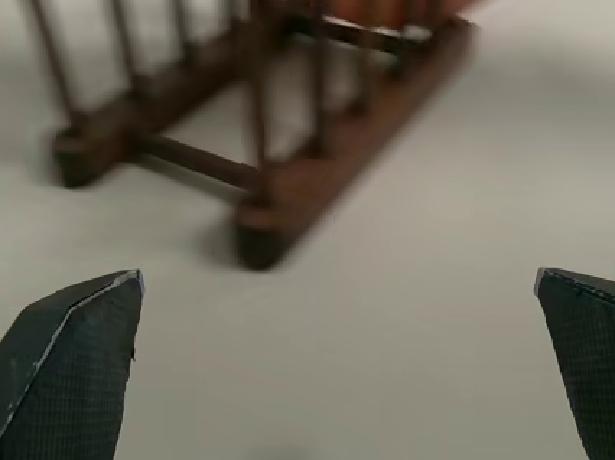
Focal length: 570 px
[request] The point at (441,69) and the point at (612,307): which is further from the camera?
[reply] point at (441,69)
[request] How far away from the viewer does the point at (18,338) sit in centimetres? Digits only.
[reply] 7.0
[request] Compute the depth of the point at (391,81) in camera coordinates. Use centimetres. Digits only.
[reply] 29.1
[request] For this image, determine the depth of the point at (406,126). Use centimetres. Digits only.
[reply] 30.2
[request] Kindly provide the distance between the point at (305,152) and the point at (441,69). Use centimetres. Digits only.
[reply] 12.0
[request] distance camera the point at (368,2)
Use centimetres. Digits only.
[reply] 23.9
[request] Is it more than 59 centimetres from the camera to the point at (305,152)? Yes or no?
[reply] no
